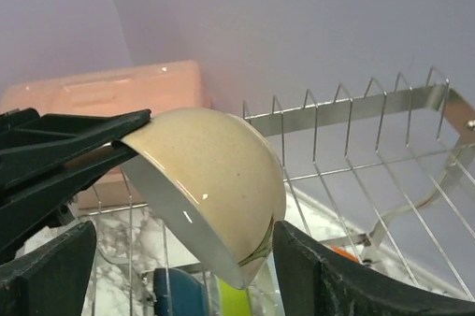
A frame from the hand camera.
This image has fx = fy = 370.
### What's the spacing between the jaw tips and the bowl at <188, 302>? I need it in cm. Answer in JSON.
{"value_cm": 35.3}

